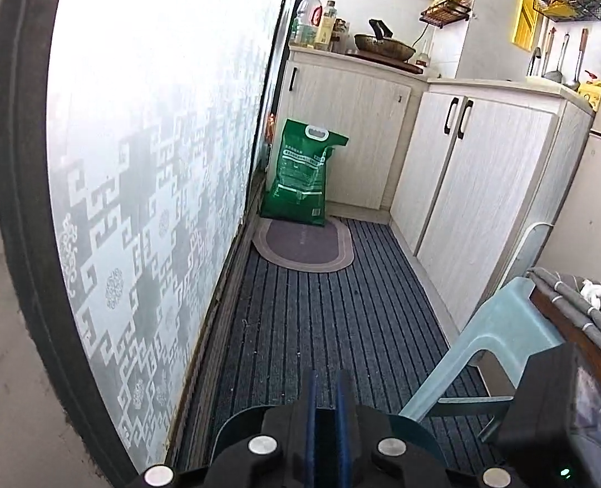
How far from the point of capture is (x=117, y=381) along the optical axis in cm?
21.4

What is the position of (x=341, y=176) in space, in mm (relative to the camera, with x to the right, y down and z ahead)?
(176, -297, 1465)

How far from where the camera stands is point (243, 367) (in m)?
0.68

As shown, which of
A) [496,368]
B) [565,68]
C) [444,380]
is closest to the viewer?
[444,380]

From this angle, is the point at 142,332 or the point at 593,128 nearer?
the point at 142,332

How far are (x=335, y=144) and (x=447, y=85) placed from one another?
51.5 centimetres

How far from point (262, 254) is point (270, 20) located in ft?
2.33

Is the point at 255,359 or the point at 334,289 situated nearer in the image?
the point at 255,359

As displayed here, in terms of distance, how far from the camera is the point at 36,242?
10.8 centimetres

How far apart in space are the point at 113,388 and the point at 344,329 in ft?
2.29

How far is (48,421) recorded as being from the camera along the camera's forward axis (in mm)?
76

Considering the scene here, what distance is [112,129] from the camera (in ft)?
0.57

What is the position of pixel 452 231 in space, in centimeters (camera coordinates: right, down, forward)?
(43.5, -4.6, 92.4)

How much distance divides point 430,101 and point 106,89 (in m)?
1.29

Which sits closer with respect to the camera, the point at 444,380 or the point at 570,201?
the point at 444,380

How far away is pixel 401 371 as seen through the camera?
2.423 feet

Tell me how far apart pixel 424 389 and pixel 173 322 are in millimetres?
329

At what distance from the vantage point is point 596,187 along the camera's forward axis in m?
0.46

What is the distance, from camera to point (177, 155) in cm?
30.9

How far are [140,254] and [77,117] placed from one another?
0.14 meters

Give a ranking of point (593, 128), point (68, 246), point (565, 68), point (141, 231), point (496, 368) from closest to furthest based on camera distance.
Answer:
1. point (68, 246)
2. point (141, 231)
3. point (593, 128)
4. point (496, 368)
5. point (565, 68)

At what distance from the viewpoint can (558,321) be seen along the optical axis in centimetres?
22.8

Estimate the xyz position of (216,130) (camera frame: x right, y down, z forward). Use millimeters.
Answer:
(-118, -161, 454)
